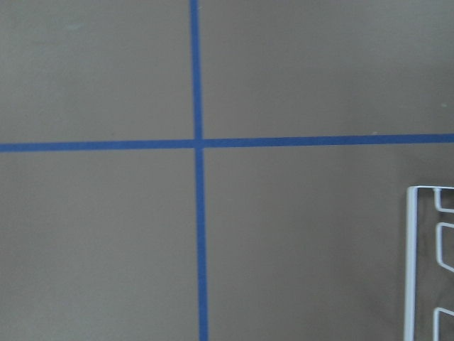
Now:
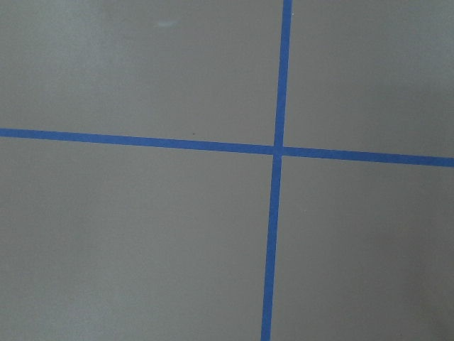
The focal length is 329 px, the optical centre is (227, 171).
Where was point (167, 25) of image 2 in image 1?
[76, 28]
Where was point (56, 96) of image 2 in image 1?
out of view
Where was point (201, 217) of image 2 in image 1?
[129, 217]
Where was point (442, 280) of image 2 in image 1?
[364, 252]
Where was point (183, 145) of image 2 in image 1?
[103, 147]
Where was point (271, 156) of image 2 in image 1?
[192, 149]
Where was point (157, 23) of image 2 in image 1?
[66, 26]
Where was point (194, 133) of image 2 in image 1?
[113, 134]
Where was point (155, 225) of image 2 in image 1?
[82, 231]
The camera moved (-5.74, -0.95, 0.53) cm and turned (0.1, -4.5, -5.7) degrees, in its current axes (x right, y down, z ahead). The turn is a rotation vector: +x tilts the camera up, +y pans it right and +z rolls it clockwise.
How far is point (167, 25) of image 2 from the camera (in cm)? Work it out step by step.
In image 1: (76, 28)
Lens distortion: small
Without the rotation = (76, 28) rotated by (-0.1, 4.5, 5.7) degrees = (121, 20)
Disparity in x = 121 - 167 = -46 px
Pixels from centre = 121 - 227 = -106 px
Depth = (focal length * move right - pixels from centre * move ahead) / disparity = (329 * (-5.74) - (-106) * 0.53) / (-46) = (-1888.46 - (-56.18)) / (-46) = -1832.28 / (-46) = 39.8 cm
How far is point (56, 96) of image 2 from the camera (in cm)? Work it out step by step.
In image 1: out of view, so can't triangulate
Depth ≈ 40.1 cm
